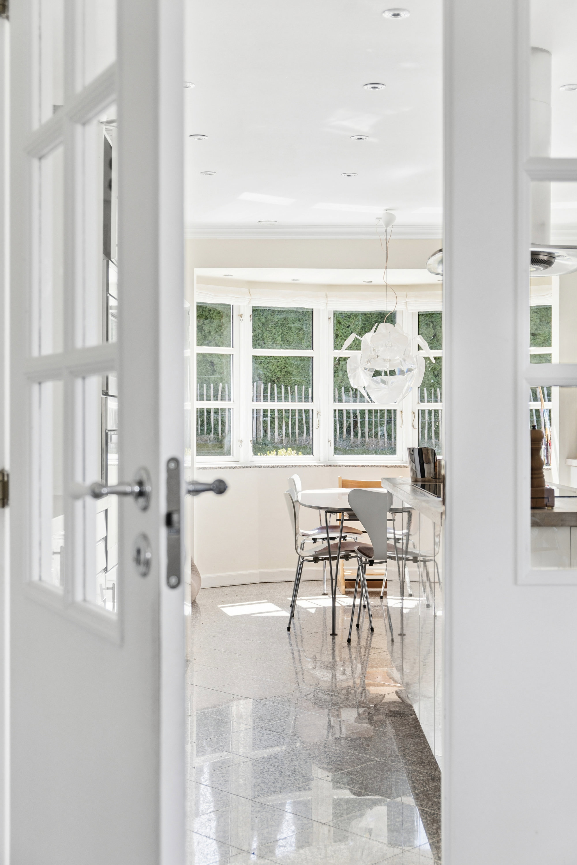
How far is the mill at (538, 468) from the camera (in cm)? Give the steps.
Edges: (537, 429), (537, 507)
True size ~ 23.9 cm
Apparent size = 507 - 429 = 78 px
Focal length ~ 1100 px
Distance = focal length * true size / apparent size = 1100 * 23.9 / 78 = 337.1 cm
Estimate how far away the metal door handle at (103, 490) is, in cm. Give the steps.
Edges: (73, 485), (150, 498)
True size ~ 9.7 cm
Apparent size = sqrt((150 - 73)**2 + (498 - 485)**2) = 78 px
Distance = focal length * true size / apparent size = 1100 * 9.7 / 78 = 136.8 cm
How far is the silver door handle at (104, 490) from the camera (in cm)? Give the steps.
Edges: (72, 485), (150, 499)
True size ~ 9.7 cm
Apparent size = sqrt((150 - 72)**2 + (499 - 485)**2) = 79 px
Distance = focal length * true size / apparent size = 1100 * 9.7 / 79 = 135.1 cm
